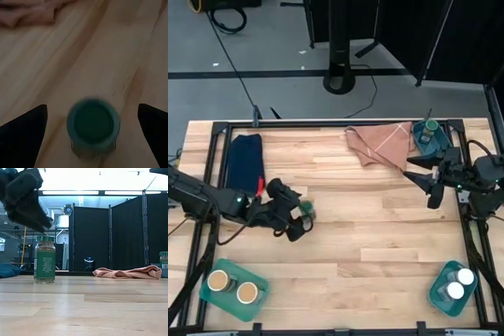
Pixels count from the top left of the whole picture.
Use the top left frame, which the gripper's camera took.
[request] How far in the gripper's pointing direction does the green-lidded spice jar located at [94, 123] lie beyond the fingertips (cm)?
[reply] 1.3 centimetres
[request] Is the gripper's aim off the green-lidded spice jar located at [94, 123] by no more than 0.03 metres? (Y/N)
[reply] Y
